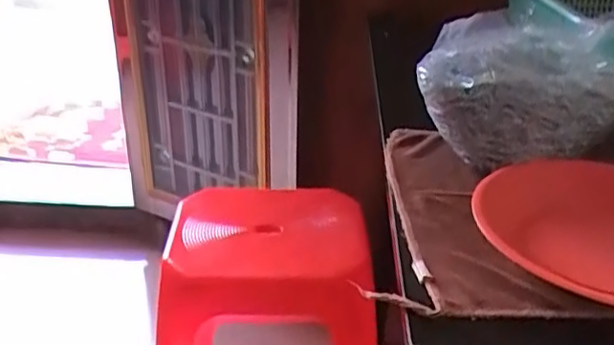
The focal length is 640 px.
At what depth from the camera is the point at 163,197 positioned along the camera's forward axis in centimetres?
161.0

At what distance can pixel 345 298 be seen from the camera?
3.088 ft

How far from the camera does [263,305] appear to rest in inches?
37.29

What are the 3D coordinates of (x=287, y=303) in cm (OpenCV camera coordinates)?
(-2.9, 19.4, 94.5)

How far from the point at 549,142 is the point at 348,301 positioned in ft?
1.50

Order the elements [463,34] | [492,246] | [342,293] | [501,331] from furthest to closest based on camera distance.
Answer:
[342,293] → [463,34] → [492,246] → [501,331]

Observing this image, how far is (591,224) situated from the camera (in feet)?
1.69

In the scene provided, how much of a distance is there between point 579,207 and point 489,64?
0.15 meters

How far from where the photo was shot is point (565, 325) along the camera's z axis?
1.425 ft

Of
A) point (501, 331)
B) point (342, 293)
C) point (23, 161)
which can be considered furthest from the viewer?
point (23, 161)

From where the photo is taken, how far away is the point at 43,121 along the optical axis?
8.175 ft

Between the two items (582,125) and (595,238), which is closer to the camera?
(595,238)

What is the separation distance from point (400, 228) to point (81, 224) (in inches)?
58.55

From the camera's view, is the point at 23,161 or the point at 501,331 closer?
the point at 501,331

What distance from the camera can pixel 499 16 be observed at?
0.65 metres

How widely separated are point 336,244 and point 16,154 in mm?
1530

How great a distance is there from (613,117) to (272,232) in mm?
575

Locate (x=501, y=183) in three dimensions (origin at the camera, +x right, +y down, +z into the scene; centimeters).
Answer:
(16.2, 0.9, 53.0)

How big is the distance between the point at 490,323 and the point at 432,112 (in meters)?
0.25

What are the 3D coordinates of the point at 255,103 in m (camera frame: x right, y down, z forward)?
(-0.136, -0.183, 1.699)

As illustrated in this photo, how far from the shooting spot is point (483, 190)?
0.52 metres

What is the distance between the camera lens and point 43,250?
1835mm

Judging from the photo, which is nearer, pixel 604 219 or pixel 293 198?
pixel 604 219
